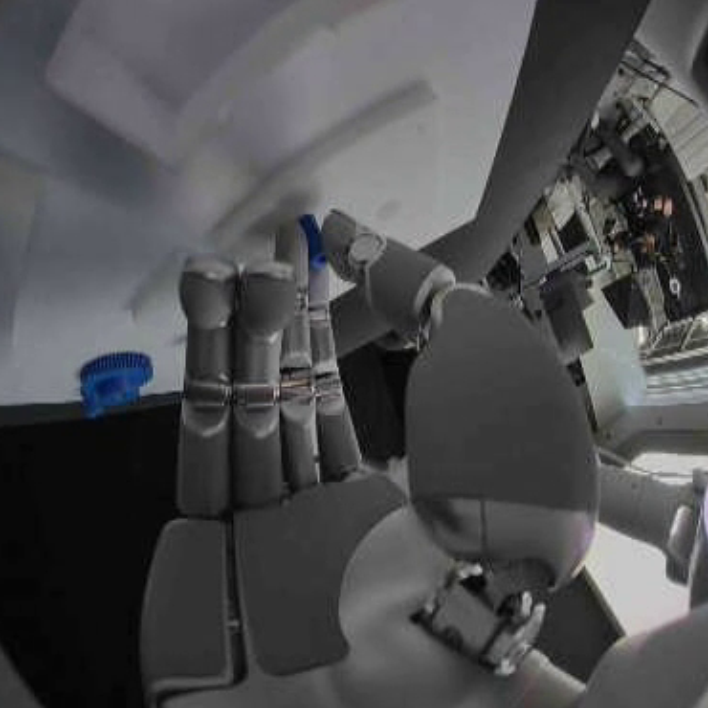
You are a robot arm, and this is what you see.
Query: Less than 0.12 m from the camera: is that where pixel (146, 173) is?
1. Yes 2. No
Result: 1
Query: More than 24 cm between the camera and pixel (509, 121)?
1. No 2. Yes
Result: 1
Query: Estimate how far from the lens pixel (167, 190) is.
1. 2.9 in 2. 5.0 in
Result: 1
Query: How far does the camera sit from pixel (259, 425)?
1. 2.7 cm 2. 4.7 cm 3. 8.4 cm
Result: 3
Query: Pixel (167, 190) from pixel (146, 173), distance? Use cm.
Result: 1.1 cm
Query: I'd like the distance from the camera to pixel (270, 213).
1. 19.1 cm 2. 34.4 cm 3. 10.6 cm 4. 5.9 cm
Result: 3
